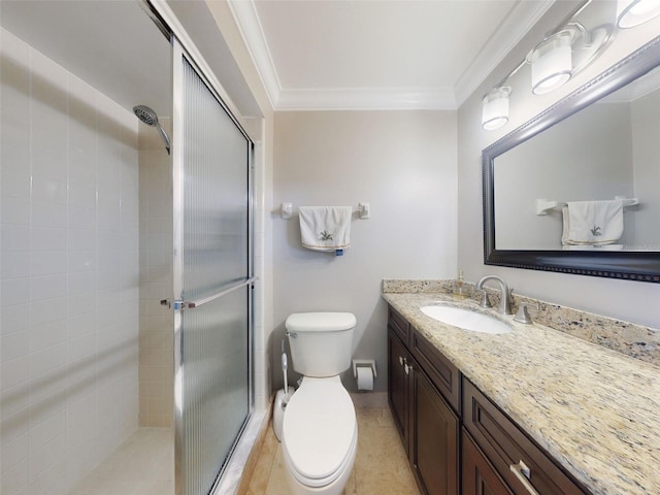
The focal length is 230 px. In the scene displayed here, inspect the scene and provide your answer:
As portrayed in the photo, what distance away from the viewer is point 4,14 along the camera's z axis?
2.86 feet

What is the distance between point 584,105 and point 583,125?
7 cm

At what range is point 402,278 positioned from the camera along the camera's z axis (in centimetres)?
169

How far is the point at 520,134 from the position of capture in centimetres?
115

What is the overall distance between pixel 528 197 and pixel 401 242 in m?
0.76

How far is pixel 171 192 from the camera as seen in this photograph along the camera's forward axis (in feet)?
2.38

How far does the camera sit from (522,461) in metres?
0.49

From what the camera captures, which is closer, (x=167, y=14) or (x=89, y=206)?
(x=167, y=14)

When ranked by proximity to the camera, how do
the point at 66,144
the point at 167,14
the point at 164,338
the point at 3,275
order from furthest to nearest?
the point at 164,338, the point at 66,144, the point at 3,275, the point at 167,14

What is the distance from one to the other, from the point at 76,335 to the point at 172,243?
1.05 metres

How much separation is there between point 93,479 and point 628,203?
2636 millimetres

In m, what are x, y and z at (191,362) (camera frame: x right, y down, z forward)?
(-0.51, 0.42, 0.83)

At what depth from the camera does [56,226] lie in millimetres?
1096

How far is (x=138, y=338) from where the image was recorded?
4.85 ft

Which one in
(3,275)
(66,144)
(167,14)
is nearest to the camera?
(167,14)

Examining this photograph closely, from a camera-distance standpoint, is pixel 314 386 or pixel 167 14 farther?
pixel 314 386

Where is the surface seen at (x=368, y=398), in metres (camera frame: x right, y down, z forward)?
(0.28, 1.11, 1.66)

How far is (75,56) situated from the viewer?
3.49 feet

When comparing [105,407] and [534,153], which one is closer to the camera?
[534,153]

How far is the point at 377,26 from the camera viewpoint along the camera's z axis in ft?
3.82

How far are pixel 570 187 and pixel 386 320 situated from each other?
1.24m

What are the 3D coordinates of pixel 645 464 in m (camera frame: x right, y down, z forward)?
(0.49, 0.34, 0.35)

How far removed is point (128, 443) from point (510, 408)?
80.2 inches
